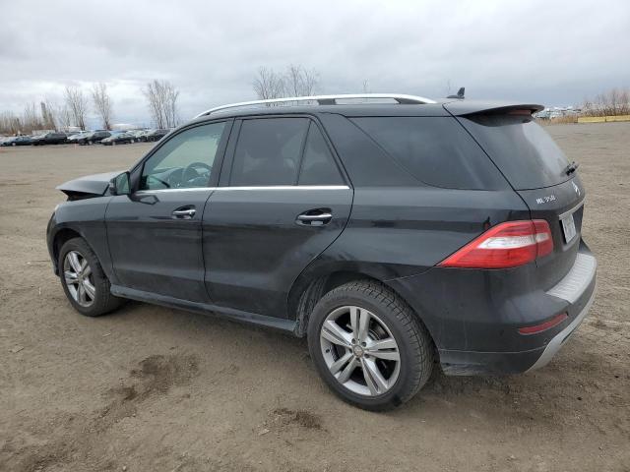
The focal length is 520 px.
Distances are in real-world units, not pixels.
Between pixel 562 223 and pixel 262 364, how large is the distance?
7.20ft

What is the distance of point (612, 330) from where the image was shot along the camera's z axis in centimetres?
394

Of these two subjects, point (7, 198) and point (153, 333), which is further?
point (7, 198)

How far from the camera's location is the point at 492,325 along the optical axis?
262 cm

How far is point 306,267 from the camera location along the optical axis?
10.2 ft

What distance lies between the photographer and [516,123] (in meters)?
3.05

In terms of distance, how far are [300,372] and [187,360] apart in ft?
2.87

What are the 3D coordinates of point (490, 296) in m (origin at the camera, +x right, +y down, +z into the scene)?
(0.88, 0.30, 2.60)

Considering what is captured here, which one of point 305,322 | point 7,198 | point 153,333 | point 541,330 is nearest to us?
point 541,330

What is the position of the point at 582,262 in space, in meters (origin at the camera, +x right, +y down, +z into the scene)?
(1.69, 0.16, 3.29)

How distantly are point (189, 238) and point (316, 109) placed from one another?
4.18 feet

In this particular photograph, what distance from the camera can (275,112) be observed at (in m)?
3.51

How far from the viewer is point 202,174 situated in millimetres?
3791

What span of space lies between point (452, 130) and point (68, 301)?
412 centimetres

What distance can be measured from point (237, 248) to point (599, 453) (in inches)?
92.6

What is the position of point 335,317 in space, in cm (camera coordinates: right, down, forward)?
(12, 48, 308)

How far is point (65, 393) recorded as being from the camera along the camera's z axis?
344 cm

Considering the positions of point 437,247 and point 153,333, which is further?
point 153,333

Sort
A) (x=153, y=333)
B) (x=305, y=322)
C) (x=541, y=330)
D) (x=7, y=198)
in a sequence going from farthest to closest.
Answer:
(x=7, y=198)
(x=153, y=333)
(x=305, y=322)
(x=541, y=330)

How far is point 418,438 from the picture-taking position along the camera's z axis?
2.87 m

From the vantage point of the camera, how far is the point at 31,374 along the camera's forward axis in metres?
3.73

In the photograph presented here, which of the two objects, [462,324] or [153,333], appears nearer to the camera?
[462,324]

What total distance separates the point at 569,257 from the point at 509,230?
729 millimetres
